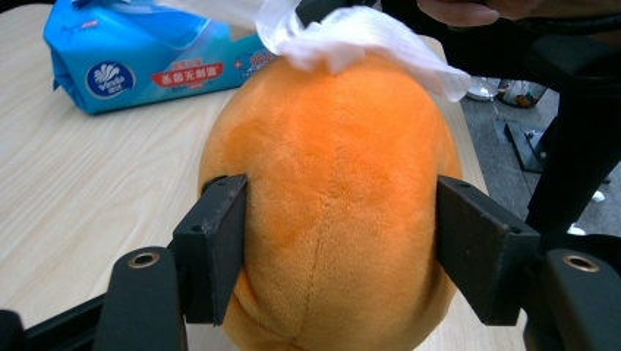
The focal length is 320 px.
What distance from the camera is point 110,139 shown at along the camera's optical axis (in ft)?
0.831

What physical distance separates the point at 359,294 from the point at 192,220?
42 millimetres

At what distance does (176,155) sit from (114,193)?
0.163ft

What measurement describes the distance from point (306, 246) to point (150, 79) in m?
0.252

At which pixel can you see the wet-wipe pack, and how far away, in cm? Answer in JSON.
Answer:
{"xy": [145, 62], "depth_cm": 25.9}

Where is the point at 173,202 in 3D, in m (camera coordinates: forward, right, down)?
(0.211, -0.091, 0.018)

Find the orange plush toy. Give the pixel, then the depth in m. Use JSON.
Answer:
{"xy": [330, 198], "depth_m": 0.080}

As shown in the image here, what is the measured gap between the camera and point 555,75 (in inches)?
11.49

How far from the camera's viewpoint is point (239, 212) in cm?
8.3

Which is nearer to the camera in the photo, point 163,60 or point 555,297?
point 555,297

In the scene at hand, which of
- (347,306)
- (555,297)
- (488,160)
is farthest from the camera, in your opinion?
(488,160)

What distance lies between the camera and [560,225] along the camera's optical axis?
16.42 inches

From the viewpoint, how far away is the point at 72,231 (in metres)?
0.193

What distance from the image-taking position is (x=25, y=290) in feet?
0.550

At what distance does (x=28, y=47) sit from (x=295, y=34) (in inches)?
16.78

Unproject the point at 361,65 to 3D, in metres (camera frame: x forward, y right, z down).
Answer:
(0.095, 0.015, -0.033)

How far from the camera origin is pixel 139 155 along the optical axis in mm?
242

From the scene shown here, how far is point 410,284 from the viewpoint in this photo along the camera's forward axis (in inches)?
3.19

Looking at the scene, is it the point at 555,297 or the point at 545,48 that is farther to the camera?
the point at 545,48
